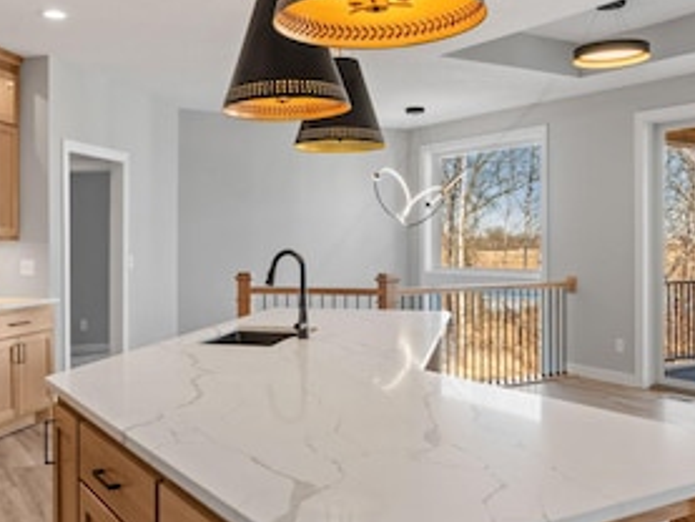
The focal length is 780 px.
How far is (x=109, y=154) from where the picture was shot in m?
5.70

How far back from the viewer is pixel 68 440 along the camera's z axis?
2049mm

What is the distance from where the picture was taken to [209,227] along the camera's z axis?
287 inches

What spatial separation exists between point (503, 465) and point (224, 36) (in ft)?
12.5

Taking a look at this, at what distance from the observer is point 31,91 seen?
502cm

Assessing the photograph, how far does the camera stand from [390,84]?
20.5 feet

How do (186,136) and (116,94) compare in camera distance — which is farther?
(186,136)

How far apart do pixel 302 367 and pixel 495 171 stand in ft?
19.4

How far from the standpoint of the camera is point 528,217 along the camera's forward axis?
769cm

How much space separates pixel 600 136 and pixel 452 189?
204cm

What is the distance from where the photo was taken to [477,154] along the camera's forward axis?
815cm

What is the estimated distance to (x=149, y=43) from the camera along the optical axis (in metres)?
4.78

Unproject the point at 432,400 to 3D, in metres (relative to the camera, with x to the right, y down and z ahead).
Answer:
(0.21, 0.35, 1.99)

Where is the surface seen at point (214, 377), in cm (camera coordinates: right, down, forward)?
(-39, 33, 222)

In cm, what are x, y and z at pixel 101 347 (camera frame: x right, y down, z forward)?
(-247, 86, 760)

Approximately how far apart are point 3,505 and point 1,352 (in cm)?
118

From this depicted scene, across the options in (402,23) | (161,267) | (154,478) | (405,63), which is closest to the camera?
(154,478)

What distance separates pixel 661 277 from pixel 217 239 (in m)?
3.86

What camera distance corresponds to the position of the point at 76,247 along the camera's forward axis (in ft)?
25.7

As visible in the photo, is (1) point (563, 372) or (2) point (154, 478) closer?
(2) point (154, 478)

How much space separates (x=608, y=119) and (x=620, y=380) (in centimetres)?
214

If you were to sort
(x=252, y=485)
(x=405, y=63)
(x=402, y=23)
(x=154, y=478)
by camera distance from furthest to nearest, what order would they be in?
1. (x=405, y=63)
2. (x=402, y=23)
3. (x=154, y=478)
4. (x=252, y=485)

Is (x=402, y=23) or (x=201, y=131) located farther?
(x=201, y=131)
